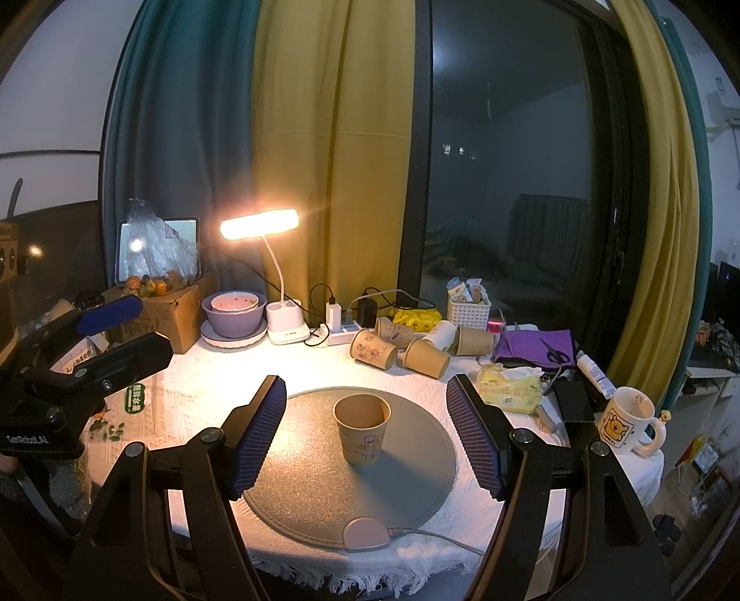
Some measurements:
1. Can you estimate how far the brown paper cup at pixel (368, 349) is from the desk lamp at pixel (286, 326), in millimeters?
About 237 millimeters apart.
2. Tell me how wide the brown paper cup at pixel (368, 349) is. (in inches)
Just about 2.3 inches.
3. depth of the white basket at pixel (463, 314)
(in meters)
The white basket at pixel (463, 314) sits about 0.653 meters away.
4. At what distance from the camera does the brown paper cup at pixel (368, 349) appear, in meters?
Its depth is about 0.576 meters.
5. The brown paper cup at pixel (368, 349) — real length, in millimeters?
I'd put the brown paper cup at pixel (368, 349) at 95 millimeters.
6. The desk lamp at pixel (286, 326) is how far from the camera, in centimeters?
Maybe 69.1 centimeters.
